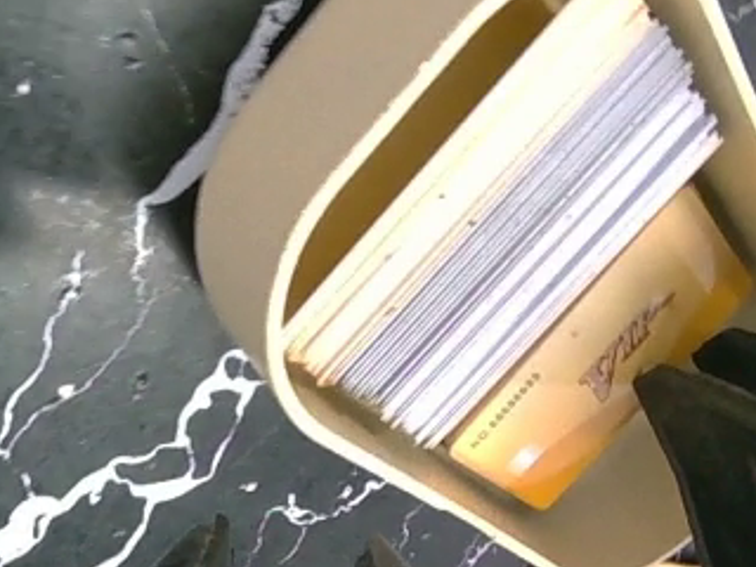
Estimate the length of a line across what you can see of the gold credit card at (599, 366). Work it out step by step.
Physical size ≈ 8.6 cm
Edge pixels: (491, 484), (722, 234)
Size in pixels = sqrt((722 - 491)^2 + (484 - 234)^2) = 340 px
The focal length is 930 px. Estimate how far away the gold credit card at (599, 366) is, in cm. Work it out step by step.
Distance = focal length * physical size / size in pixels = 930 * 8.6 / 340 = 23.5 cm
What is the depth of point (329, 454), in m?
0.244
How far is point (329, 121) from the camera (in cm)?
14.4
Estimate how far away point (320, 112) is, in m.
0.147
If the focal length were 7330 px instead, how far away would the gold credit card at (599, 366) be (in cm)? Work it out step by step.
Distance = focal length * physical size / size in pixels = 7330 * 8.6 / 340 = 185.4 cm
